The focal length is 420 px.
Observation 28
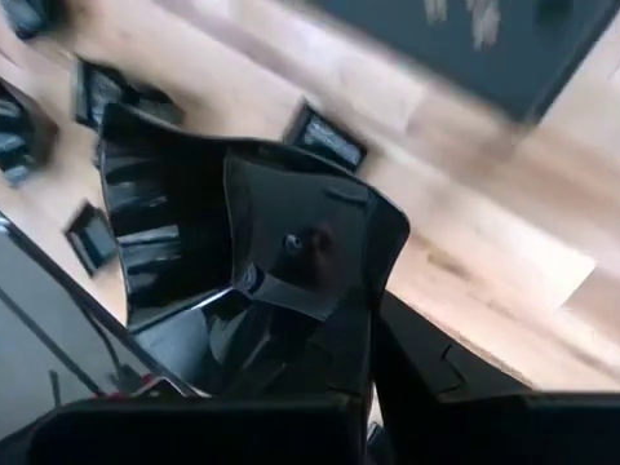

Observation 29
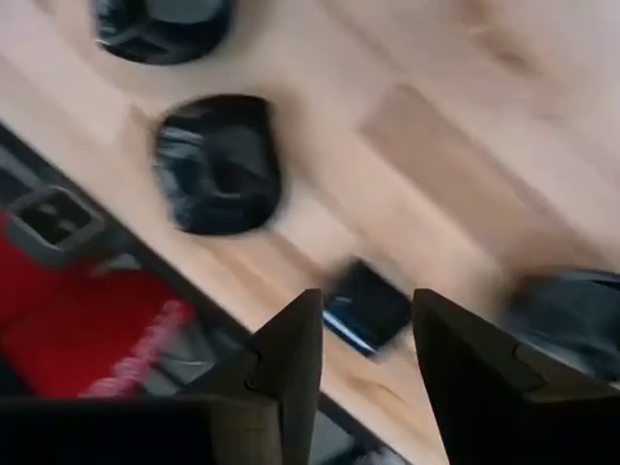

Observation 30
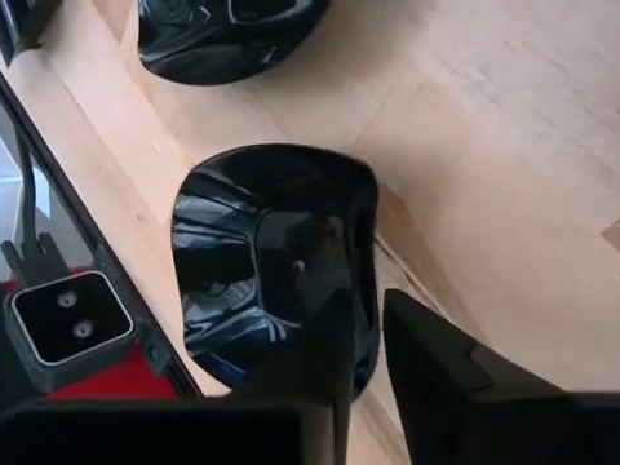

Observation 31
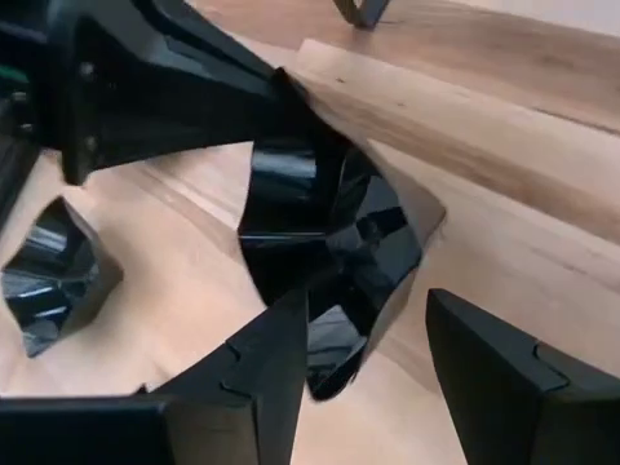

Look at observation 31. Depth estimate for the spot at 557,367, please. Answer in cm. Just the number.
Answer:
6.2
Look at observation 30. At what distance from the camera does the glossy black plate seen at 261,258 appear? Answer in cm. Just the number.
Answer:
12.4
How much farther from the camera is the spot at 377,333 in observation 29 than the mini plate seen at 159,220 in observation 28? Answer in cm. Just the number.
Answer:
15.1
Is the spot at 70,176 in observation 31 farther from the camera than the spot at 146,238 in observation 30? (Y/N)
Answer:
N
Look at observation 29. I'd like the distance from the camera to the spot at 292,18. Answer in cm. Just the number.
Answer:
22.0
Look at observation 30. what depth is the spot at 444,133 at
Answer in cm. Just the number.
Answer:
10.9
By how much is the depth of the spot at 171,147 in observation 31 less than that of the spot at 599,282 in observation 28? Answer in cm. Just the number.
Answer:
9.3
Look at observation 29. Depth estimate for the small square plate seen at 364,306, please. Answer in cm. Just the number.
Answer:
28.1
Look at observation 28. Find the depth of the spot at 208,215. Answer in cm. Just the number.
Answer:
13.5
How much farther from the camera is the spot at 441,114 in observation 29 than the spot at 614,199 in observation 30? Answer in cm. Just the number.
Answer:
12.8
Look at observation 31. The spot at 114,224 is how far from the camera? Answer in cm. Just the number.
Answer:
33.0
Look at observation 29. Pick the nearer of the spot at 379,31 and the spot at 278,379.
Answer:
spot at 278,379
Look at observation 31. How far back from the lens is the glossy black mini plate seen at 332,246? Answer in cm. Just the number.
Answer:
14.7
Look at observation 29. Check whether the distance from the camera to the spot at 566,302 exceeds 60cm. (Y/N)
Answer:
N
